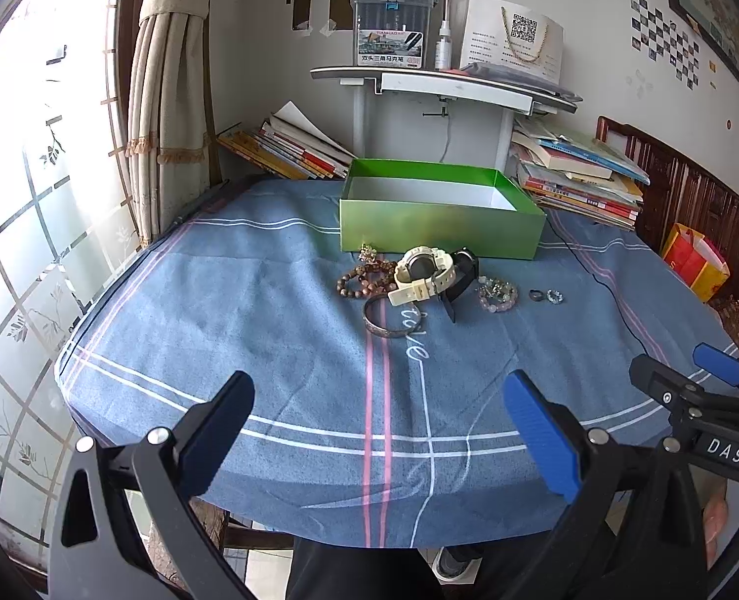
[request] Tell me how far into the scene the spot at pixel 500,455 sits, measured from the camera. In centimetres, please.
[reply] 19.0 cm
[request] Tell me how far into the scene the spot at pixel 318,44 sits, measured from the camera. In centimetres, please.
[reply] 52.1 cm
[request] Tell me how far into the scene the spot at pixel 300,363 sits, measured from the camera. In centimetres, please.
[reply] 25.6 cm
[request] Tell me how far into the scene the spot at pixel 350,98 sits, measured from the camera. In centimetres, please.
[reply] 61.3 cm
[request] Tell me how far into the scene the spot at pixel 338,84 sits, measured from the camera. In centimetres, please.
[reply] 59.0 cm
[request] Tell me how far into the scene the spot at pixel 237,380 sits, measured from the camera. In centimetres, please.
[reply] 9.8 cm
